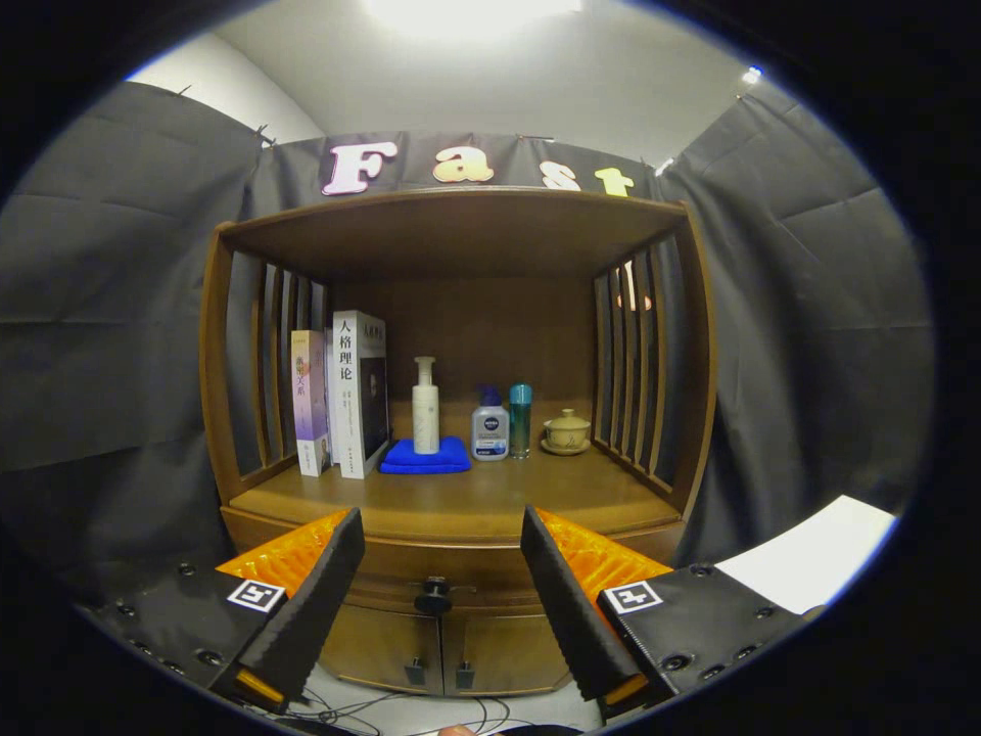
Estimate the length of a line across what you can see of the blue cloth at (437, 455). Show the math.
True span: about 12.7 cm
Endpoints: (384, 457), (468, 454)
Span in the image = sqrt((468 - 384)^2 + (457 - 454)^2) = 84 px
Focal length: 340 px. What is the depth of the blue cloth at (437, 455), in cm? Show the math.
Depth = focal length * true span / span in the image = 340 * 12.7 / 84 = 51.4 cm
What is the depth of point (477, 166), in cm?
104.6
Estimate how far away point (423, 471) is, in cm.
47.3
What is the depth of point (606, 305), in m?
0.55
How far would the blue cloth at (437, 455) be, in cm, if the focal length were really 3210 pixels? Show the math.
Depth = focal length * true span / span in the image = 3210 * 12.7 / 84 = 485.3 cm
